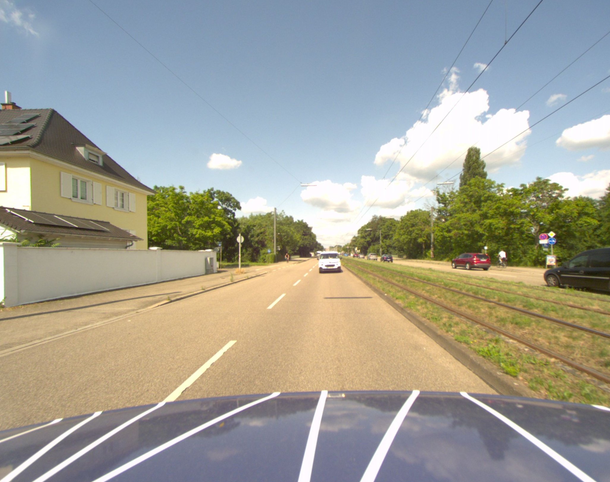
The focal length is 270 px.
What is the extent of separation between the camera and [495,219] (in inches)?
1108

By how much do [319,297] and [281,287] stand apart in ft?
13.6

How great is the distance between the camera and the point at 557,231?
84.1 feet

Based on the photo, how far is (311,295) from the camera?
36.0ft

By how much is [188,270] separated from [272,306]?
13.1 metres

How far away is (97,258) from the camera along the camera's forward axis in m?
12.4

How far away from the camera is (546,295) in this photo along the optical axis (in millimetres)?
7987

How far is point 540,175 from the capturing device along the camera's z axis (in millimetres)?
27326

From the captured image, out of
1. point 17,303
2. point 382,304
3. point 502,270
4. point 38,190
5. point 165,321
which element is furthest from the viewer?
point 502,270

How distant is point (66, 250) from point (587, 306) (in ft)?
58.1

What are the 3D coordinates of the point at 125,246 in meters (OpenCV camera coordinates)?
(-9.52, 0.33, 15.34)

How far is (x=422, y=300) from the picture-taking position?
7600 mm

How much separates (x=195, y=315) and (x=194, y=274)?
13628 millimetres

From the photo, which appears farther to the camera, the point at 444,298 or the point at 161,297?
the point at 161,297

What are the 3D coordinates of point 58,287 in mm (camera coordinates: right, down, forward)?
(-9053, 1772, 10731)

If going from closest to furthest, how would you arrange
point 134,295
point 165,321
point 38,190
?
point 165,321
point 134,295
point 38,190

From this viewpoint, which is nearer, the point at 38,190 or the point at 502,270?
the point at 38,190

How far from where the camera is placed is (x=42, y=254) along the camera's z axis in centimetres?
1022

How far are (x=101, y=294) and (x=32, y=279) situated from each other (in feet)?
8.85

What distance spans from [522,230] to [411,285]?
24246mm

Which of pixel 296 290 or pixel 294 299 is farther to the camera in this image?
pixel 296 290

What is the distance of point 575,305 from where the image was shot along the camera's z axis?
6.42 m

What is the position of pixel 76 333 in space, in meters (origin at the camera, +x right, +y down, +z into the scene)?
(-5.27, 2.17, 6.63)
